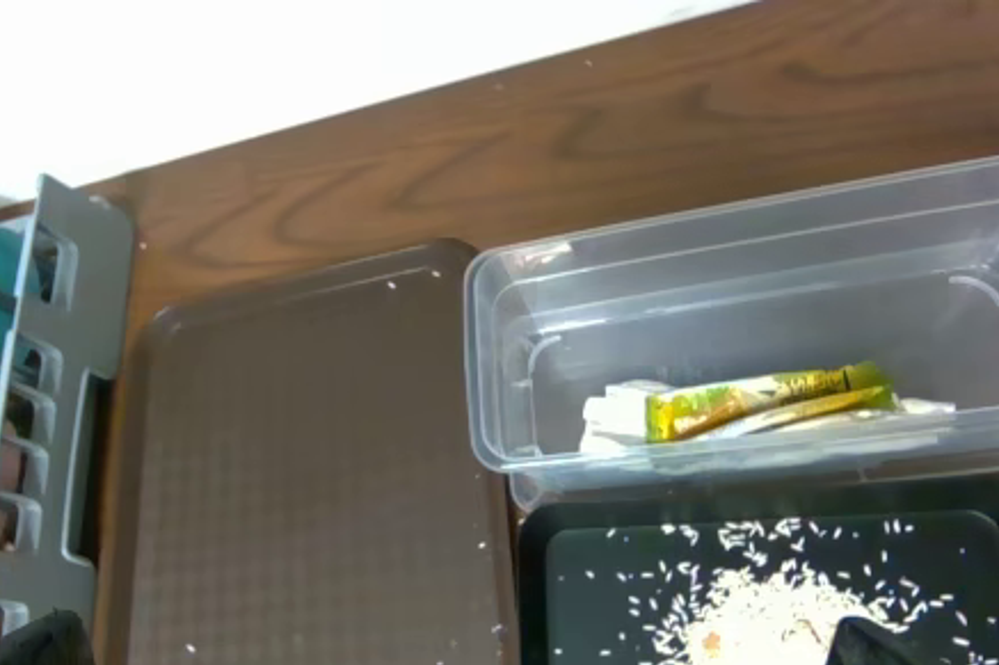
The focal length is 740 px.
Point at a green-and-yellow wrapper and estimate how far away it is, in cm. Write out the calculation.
Pixel: (691, 412)
Opposite edges: (646, 422), (878, 370)
Size in the image = sqrt((878 - 646)^2 + (422 - 370)^2) = 238 px
Real size: about 12.9 cm
Depth = focal length * real size / size in the image = 740 * 12.9 / 238 = 40.1 cm
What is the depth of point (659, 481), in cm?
44.1
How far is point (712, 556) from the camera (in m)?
0.43
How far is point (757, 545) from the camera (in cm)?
42.6
